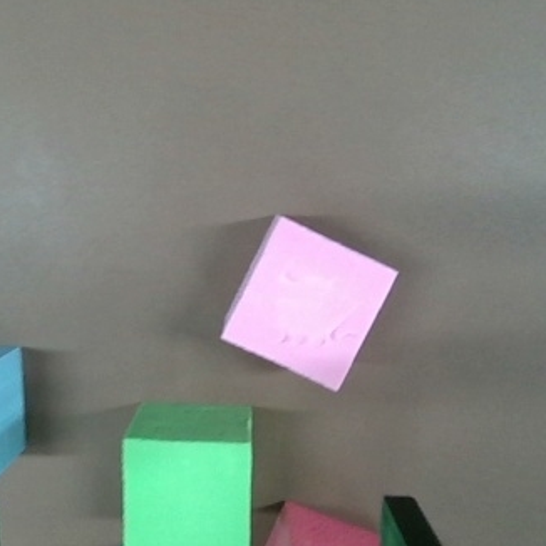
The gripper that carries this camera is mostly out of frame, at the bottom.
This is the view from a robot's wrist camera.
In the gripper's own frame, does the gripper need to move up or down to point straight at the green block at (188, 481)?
down
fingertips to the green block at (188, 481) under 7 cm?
no
